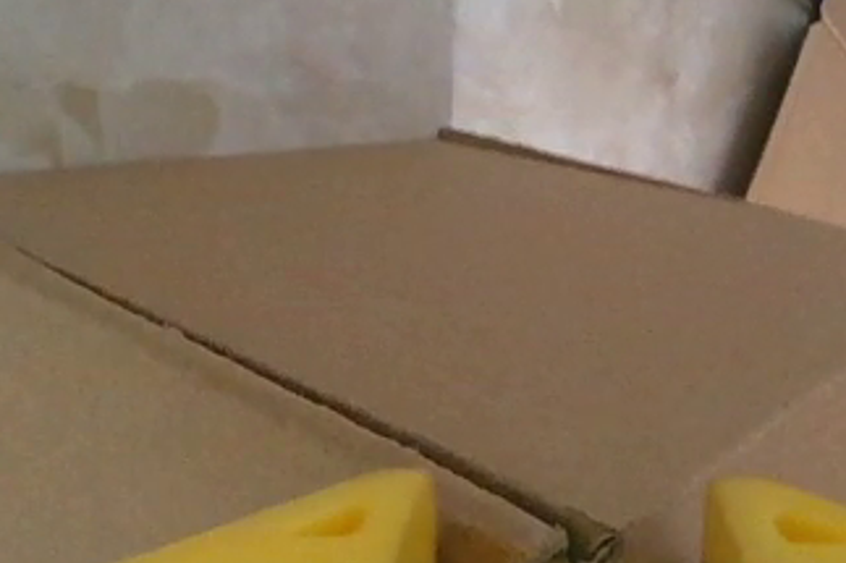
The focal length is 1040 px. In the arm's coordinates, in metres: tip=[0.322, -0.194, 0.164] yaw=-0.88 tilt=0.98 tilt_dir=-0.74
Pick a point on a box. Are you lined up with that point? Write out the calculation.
Box: at (98, 362)
Going straight down, the gripper lands at: (522, 501)
Offset right in the image ≈ -0.004 m
Offset up in the image ≈ -0.006 m (as if seen from straight overhead; perspective puts the point's pixel above the landing spot)
Image right, in the arm's axes = (cos(yaw), sin(yaw)) = (cos(-0.88), sin(-0.88)) = (0.637, -0.771)
Image up, in the arm's axes = (-sin(yaw), cos(yaw)) = (0.771, 0.637)
Move = offset right × image right + offset up × image up = -0.004 × (0.637, -0.771) + (-0.006) × (0.771, 0.637) = (-0.007, -0.001) m
New position = tip + move = (0.322, -0.194) + (-0.007, -0.001) = (0.315, -0.195) m
Distance to move = √((-0.007)² + (-0.001)²) = 0.007 m
Lined up (within 0.02 m)? 0.007 < 0.02, so yes
